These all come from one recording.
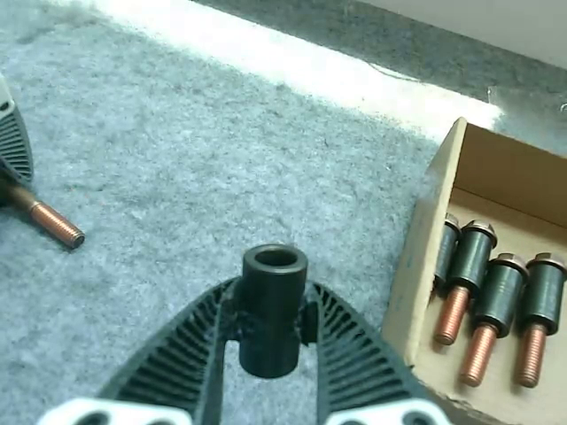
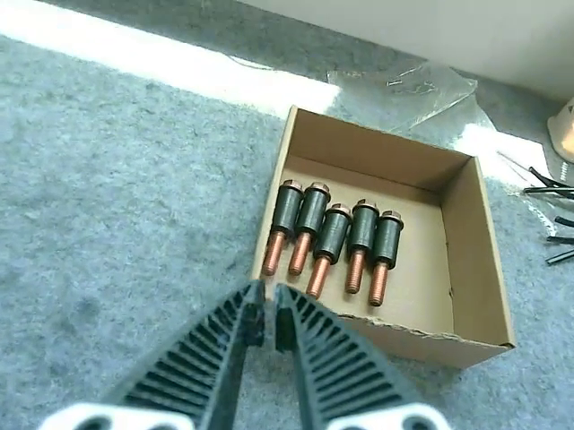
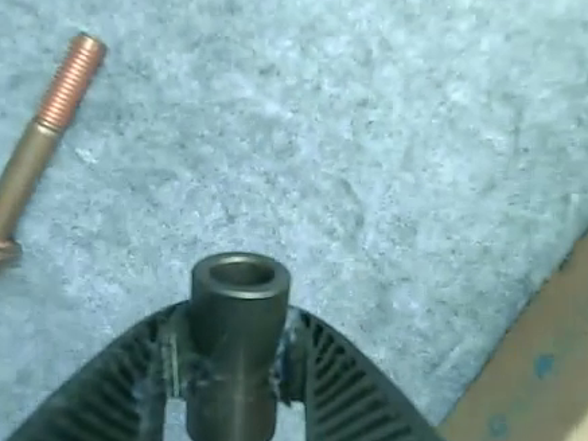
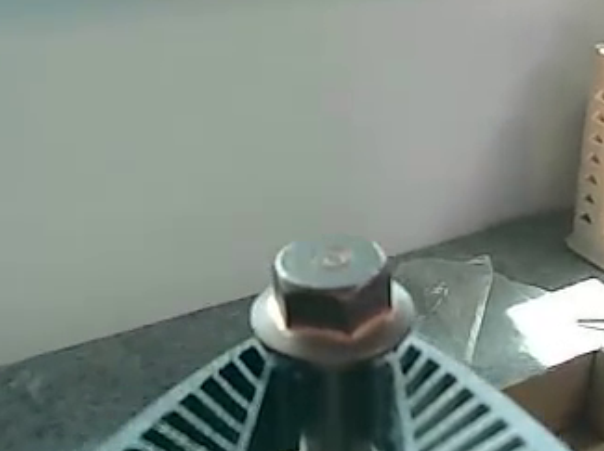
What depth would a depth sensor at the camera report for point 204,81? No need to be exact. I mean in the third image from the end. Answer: Point 204,81 is at a depth of 0.37 metres.
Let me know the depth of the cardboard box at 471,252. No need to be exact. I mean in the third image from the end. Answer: From the lens, the cardboard box at 471,252 is about 0.29 metres away.
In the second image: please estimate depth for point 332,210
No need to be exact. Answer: Point 332,210 appears at a camera distance of 0.29 metres.
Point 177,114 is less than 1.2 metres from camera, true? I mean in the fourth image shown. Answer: yes
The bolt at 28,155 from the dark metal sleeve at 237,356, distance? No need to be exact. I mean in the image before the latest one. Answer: The estimated distance from the dark metal sleeve at 237,356 to the bolt at 28,155 is 0.10 metres.
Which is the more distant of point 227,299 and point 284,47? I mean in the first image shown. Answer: Of point 227,299 and point 284,47, the one with the larger depth is point 284,47.
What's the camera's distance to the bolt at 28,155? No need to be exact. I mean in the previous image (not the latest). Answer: Seen from the camera, the bolt at 28,155 lies at a depth of 0.17 metres.
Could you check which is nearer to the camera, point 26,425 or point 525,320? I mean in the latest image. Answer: From the camera's viewpoint, the closer of point 26,425 and point 525,320 is point 26,425.
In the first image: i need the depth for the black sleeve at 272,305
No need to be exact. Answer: The photo places the black sleeve at 272,305 at a depth of 0.11 metres.
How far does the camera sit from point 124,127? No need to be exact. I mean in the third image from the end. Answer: The camera is separated from point 124,127 by 0.31 metres.
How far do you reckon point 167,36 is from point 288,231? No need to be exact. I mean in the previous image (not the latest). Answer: The actual distance between point 167,36 and point 288,231 is close to 0.07 metres.
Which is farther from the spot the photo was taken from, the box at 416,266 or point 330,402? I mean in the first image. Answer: From the camera's viewpoint, the farther of the box at 416,266 and point 330,402 is the box at 416,266.
